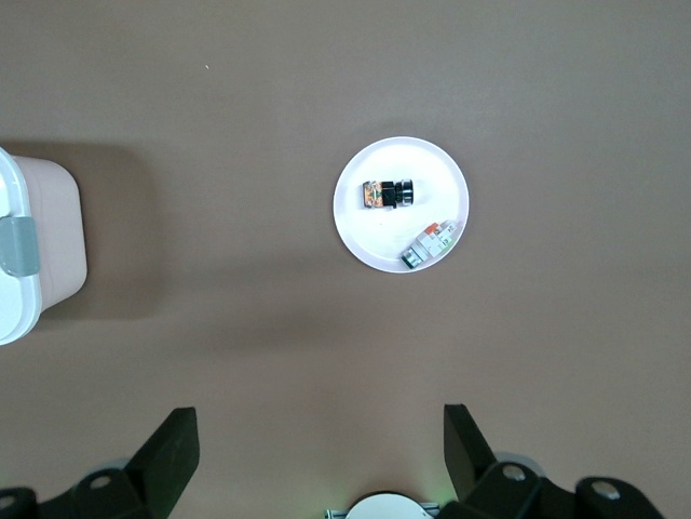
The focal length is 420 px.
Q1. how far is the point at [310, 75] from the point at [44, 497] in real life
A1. 796 millimetres.

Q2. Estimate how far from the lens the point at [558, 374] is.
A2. 629 millimetres.

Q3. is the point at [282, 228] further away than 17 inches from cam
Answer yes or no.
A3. Yes.

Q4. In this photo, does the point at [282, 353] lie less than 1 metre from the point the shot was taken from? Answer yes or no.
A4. Yes.

